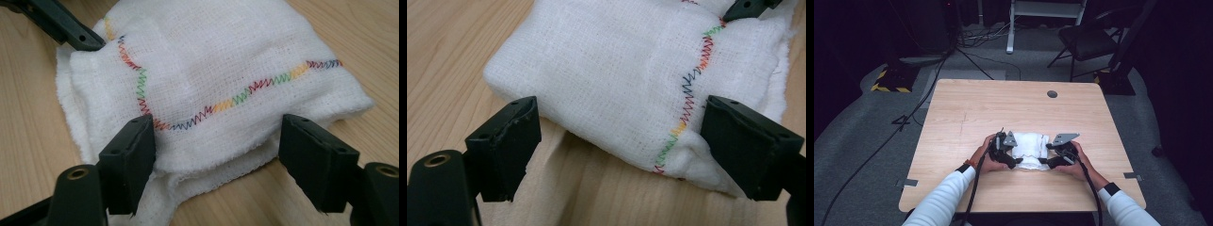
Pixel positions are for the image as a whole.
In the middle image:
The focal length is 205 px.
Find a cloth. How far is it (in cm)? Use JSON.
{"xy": [619, 70], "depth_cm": 8.7}
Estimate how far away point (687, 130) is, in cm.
8.2
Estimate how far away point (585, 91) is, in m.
0.09
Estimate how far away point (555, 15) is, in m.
0.10
